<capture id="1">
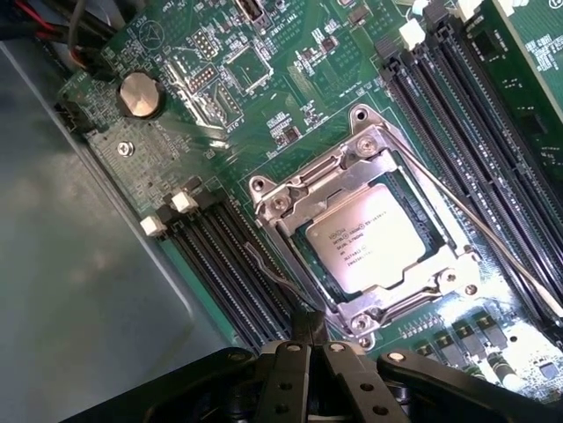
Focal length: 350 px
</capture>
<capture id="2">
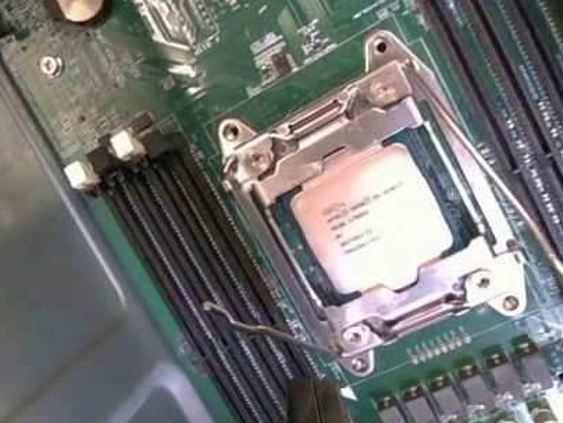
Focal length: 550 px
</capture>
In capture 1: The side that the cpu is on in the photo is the right.
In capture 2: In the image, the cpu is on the right.
